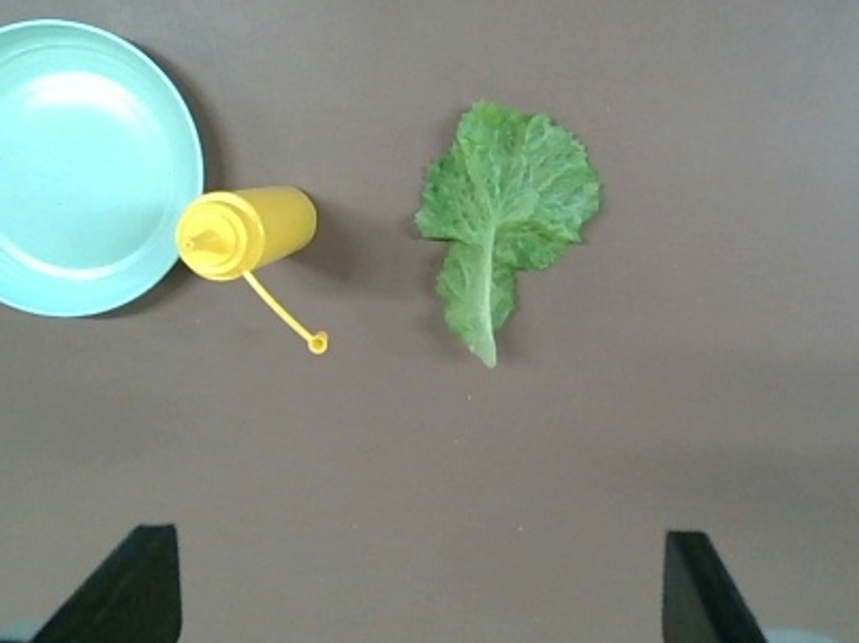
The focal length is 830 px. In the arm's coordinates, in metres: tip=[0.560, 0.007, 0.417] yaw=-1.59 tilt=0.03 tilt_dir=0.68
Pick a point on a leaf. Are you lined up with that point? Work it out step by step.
Leaf: at (513, 193)
Going straight down, the gripper lands at: (474, 285)
Error right in the image ≈ 0.027 m
Error up in the image ≈ 0.061 m
Image right, in the arm's axes = (cos(yaw), sin(yaw)) = (cos(-1.59), sin(-1.59)) = (-0.019, -1.000)
Image up, in the arm's axes = (-sin(yaw), cos(yaw)) = (1.000, -0.019)
Move = error right × image right + error up × image up = 0.027 × (-0.019, -1.000) + 0.061 × (1.000, -0.019) = (0.060, -0.028) m
Goal = tip + move = (0.560, 0.007) + (0.060, -0.028) = (0.620, -0.021) m
Length of the move = √(0.060² + (-0.028)²) = 0.066 m
Lined up (within 0.02 m)? 0.066 ≥ 0.02, so no
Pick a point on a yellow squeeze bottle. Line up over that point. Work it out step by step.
Yellow squeeze bottle: at (233, 233)
Going straight down, the gripper lands at: (474, 285)
Error right in the image ≈ -0.120 m
Error up in the image ≈ 0.046 m
Image right, in the arm's axes = (cos(yaw), sin(yaw)) = (cos(-1.59), sin(-1.59)) = (-0.019, -1.000)
Image up, in the arm's axes = (-sin(yaw), cos(yaw)) = (1.000, -0.019)
Move = error right × image right + error up × image up = -0.120 × (-0.019, -1.000) + 0.046 × (1.000, -0.019) = (0.048, 0.119) m
Goal = tip + move = (0.560, 0.007) + (0.048, 0.119) = (0.608, 0.126) m
Length of the move = √(0.048² + 0.119²) = 0.128 m
Already lined up (within 0.02 m)? 0.128 ≥ 0.02, so no
